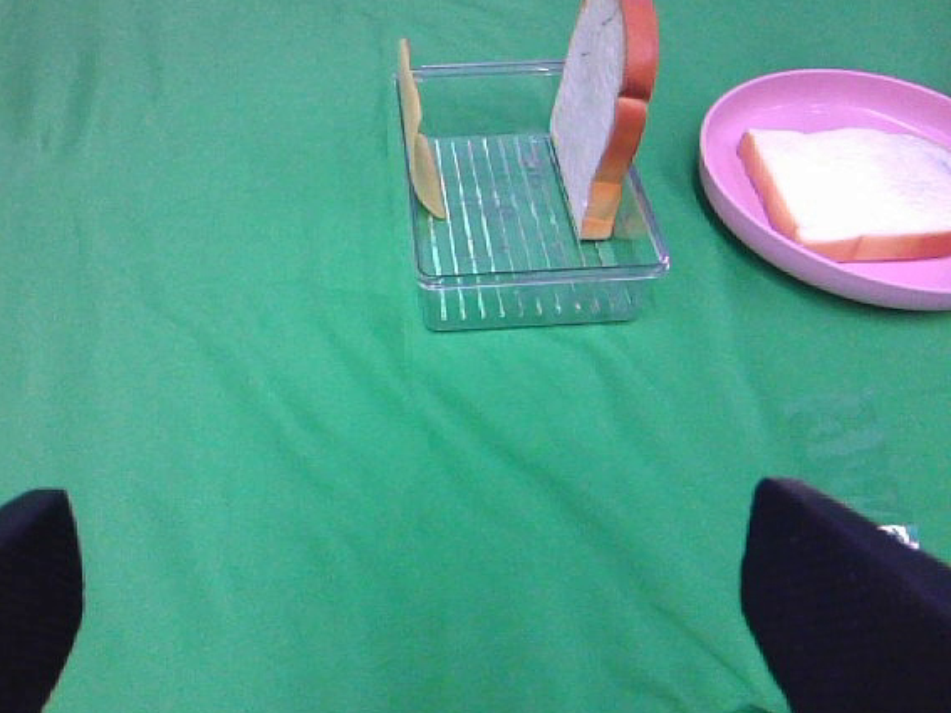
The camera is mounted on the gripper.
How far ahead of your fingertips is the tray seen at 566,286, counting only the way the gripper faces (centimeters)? Looks like 33.3 cm.
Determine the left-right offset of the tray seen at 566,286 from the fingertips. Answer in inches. Around 3.6 in right.
